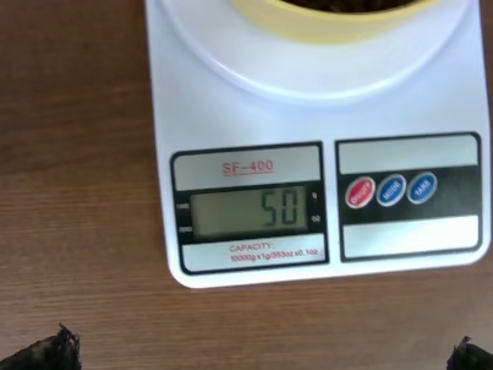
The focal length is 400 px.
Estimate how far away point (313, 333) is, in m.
0.199
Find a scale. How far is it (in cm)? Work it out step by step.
Location: (160, 123)
Opposite edges: (155, 146), (489, 119)
Size in the image = sqrt((489 - 155)**2 + (146 - 119)**2) = 335 px
Real size ~ 15.3 cm
Depth = focal length * real size / size in the image = 400 * 15.3 / 335 = 18.3 cm
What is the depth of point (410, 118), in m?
0.180
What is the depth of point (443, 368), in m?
0.202
